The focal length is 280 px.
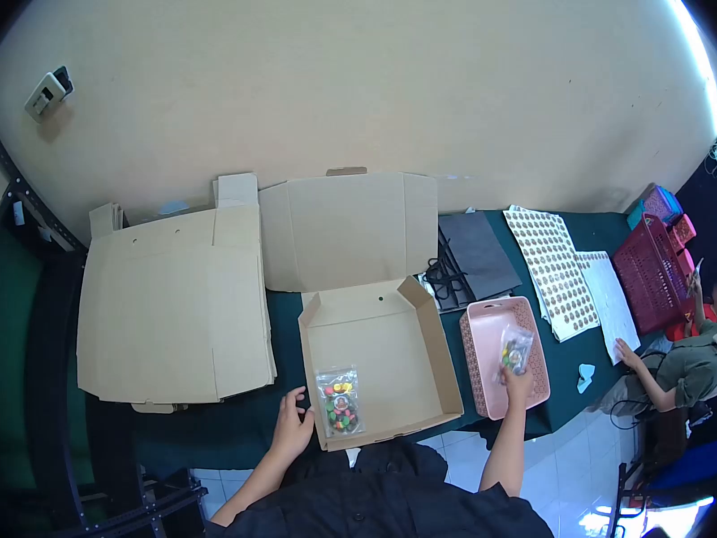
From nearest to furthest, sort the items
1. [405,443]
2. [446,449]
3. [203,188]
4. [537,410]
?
[405,443]
[203,188]
[537,410]
[446,449]

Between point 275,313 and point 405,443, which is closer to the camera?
point 405,443

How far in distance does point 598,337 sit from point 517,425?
0.663 m

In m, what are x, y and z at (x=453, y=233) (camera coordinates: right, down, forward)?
(0.303, -0.115, 0.841)

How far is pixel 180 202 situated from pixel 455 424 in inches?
36.11

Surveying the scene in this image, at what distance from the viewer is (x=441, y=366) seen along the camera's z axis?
620 millimetres

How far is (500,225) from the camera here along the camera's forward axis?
2.939 ft

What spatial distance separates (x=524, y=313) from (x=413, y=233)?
42.5cm

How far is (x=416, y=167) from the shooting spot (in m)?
0.703

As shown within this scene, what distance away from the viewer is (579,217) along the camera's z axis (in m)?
1.065

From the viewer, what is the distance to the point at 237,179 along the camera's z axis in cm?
55.4

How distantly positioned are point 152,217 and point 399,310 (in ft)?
2.450

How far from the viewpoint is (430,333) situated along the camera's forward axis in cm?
66.6

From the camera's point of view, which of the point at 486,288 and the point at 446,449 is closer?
the point at 486,288

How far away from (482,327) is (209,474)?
145.6 centimetres

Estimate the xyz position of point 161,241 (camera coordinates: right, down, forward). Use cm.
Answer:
(-42.4, -6.1, 48.0)

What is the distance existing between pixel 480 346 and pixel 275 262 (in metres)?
0.614

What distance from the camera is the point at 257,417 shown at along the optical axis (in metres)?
0.539

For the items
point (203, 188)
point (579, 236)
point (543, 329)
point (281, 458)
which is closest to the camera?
point (281, 458)

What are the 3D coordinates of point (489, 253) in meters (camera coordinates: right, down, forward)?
(0.420, -0.052, 0.814)

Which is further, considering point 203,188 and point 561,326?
point 561,326

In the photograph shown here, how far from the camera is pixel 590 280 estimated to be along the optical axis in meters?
0.859

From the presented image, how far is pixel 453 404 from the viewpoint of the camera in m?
0.578
